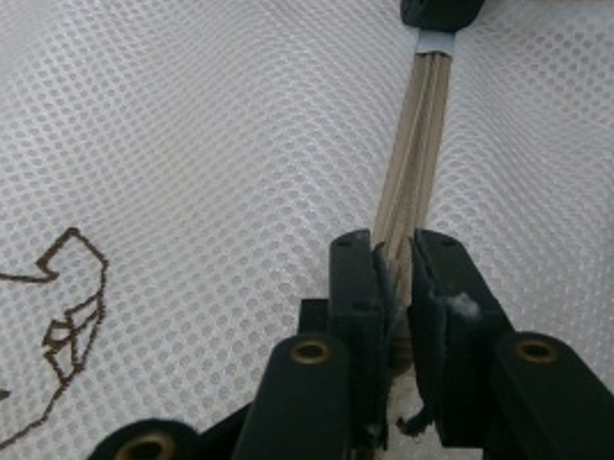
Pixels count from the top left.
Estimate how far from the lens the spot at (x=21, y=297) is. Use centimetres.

Approximately 12.4 centimetres

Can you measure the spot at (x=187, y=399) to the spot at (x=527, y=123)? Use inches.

Approximately 5.2 inches

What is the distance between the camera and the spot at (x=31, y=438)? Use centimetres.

Approximately 10.5 centimetres

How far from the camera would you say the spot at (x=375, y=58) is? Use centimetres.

Approximately 17.8 centimetres

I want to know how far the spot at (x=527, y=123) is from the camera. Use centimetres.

Approximately 15.9 centimetres

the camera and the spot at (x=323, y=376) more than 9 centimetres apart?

No

